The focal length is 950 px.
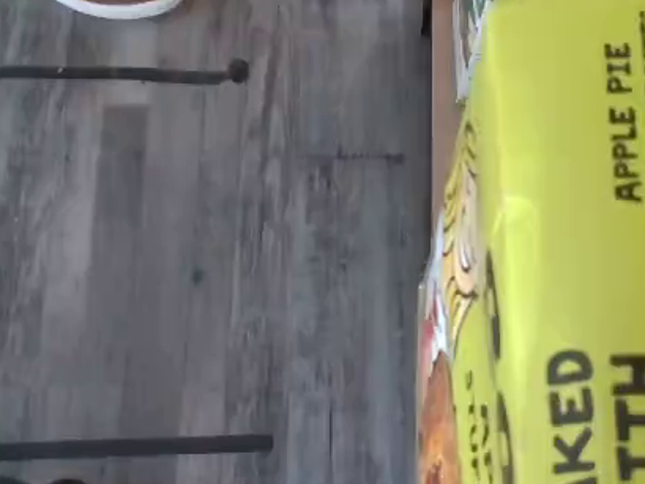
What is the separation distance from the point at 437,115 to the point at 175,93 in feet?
1.096

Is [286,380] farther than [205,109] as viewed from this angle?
No

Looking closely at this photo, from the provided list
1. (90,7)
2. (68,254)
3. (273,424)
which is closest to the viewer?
(273,424)

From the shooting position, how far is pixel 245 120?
1.194 m

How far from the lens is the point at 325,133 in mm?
1182

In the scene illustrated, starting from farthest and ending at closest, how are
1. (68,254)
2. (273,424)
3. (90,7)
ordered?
1. (90,7)
2. (68,254)
3. (273,424)

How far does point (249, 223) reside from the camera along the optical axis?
3.746ft

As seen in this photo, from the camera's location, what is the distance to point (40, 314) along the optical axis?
111.3 cm

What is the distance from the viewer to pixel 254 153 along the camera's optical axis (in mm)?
1176

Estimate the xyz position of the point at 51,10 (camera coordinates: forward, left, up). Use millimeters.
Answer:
(1271, 346, 296)

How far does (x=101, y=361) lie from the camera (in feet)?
3.568

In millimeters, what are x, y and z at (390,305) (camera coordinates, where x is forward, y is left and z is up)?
(1097, -79, -73)

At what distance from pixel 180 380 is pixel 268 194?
0.805 feet

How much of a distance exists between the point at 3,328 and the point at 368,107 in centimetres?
50.1

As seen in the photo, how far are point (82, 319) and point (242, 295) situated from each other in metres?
0.181

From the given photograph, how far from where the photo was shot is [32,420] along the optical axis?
1068 mm

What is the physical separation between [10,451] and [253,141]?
0.451 meters

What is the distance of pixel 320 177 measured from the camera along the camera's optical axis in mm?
1160

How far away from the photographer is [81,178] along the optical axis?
117.6 centimetres

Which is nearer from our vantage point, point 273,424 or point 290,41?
point 273,424

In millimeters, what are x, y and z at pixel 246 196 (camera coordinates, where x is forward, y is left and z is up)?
(1155, 91, 55)

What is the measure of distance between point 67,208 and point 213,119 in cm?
20.6

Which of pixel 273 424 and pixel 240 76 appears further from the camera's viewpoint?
pixel 240 76
